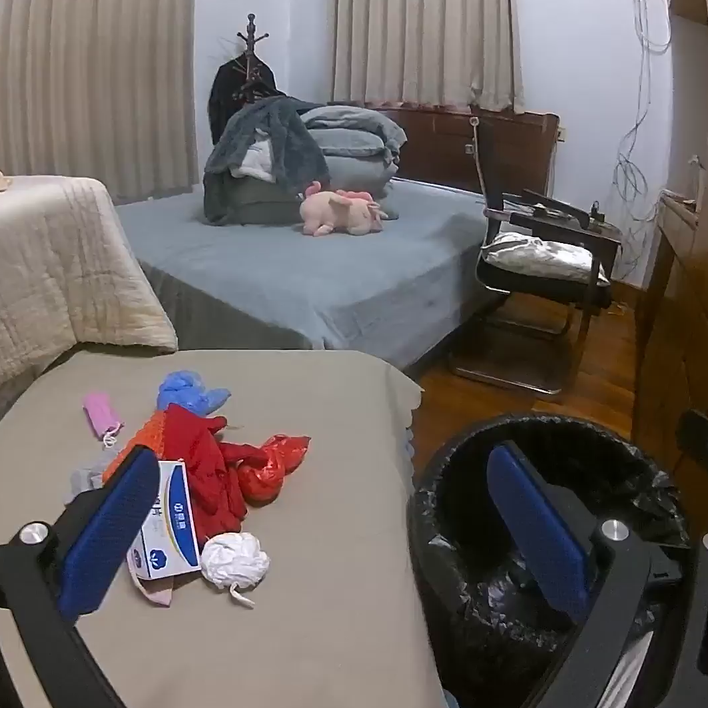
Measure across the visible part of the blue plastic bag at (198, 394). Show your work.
Real size ≈ 9.6 cm
Edges: (158, 388), (228, 399)
Size in the image = sqrt((228 - 158)^2 + (399 - 388)^2) = 71 px
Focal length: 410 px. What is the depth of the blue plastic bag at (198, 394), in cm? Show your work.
Depth = focal length * real size / size in the image = 410 * 9.6 / 71 = 55.4 cm
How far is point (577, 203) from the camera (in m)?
2.040
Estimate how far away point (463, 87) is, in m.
2.174
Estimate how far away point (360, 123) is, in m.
1.512
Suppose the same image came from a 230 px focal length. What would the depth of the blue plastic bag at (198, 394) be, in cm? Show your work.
Depth = focal length * real size / size in the image = 230 * 9.6 / 71 = 31.1 cm
